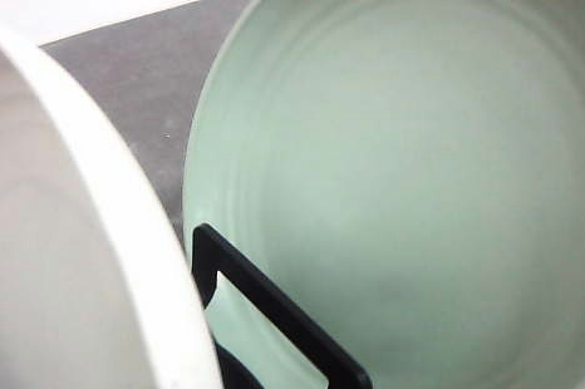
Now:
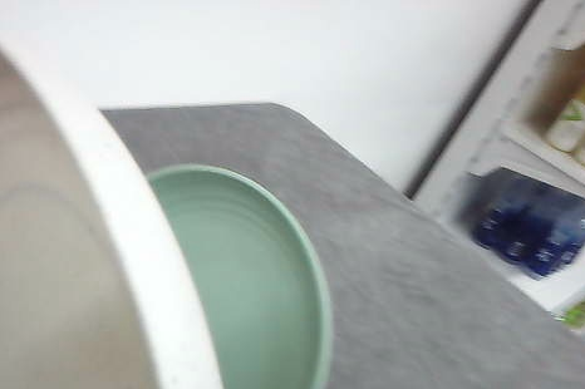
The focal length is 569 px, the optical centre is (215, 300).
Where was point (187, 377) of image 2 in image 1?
moved
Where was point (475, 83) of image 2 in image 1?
out of view
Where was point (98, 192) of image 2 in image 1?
moved
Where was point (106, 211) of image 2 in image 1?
moved
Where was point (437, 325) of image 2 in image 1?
out of view
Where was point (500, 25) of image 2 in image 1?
out of view
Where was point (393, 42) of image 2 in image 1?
out of view
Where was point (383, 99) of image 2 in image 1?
out of view
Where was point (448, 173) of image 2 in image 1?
out of view
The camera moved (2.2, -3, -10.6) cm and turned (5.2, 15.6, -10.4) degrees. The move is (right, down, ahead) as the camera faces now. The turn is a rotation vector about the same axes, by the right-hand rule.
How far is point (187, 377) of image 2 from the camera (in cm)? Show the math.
In image 1: it moved, so can't triangulate
Depth by eye ≈ 8.7 cm
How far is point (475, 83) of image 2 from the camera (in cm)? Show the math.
In image 1: out of view, so can't triangulate
Depth by eye ≈ 118.1 cm
